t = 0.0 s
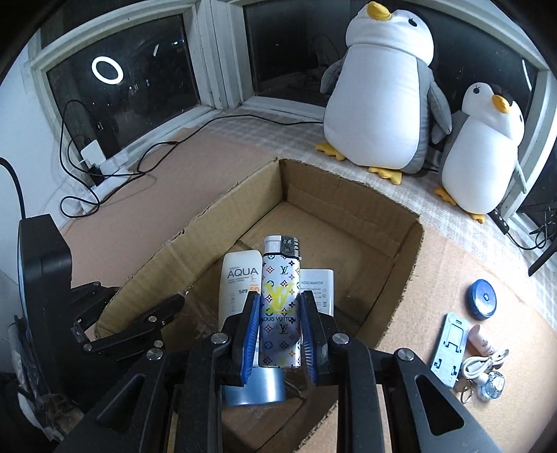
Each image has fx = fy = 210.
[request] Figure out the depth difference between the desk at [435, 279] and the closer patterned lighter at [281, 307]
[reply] 7.9 centimeters farther.
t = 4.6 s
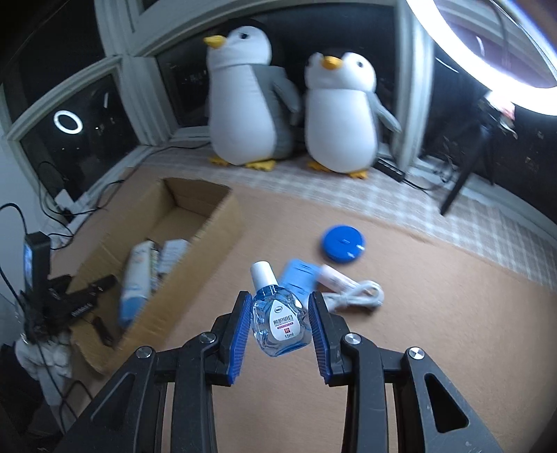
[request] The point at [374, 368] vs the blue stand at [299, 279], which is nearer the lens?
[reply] The point at [374, 368], it seems.
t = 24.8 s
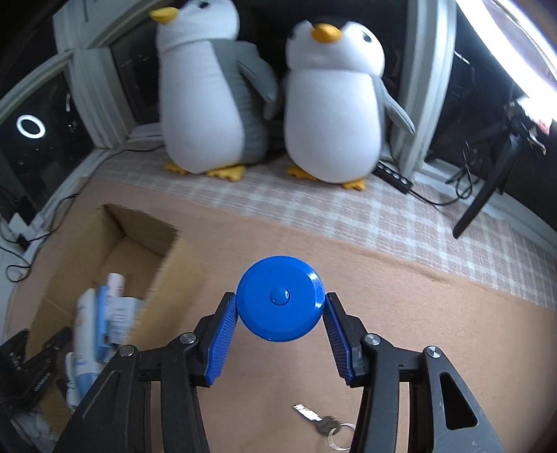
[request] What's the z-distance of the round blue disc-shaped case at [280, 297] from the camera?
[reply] I'd say 10.8 centimeters.
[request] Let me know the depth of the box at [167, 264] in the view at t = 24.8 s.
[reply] About 13.6 centimeters from the camera.
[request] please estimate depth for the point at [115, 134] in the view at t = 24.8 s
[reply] Estimated at 41.9 centimeters.
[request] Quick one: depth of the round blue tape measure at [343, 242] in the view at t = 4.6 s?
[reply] The depth is 24.2 centimeters.
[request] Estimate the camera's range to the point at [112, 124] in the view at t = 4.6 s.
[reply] 45.3 centimeters.
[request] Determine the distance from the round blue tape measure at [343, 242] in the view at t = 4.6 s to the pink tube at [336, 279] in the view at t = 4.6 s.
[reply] Estimated: 5.3 centimeters.
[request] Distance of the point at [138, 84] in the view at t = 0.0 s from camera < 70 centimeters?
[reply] yes
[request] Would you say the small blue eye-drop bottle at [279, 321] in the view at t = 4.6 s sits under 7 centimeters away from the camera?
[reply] no
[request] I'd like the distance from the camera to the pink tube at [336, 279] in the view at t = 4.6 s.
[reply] It's 20.7 centimeters away.
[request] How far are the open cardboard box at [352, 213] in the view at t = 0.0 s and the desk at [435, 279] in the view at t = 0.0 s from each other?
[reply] Best guess: 12.4 centimeters.
